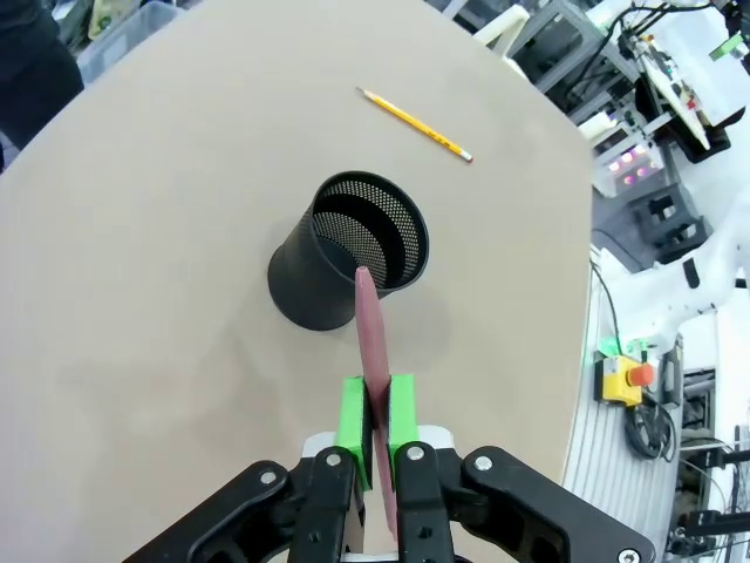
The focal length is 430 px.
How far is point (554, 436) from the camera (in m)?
0.42
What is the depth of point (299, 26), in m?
0.43
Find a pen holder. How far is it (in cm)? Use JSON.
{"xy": [349, 253], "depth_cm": 33.4}
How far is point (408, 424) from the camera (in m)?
0.12
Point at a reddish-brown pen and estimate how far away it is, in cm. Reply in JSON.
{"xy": [373, 340], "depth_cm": 13.8}
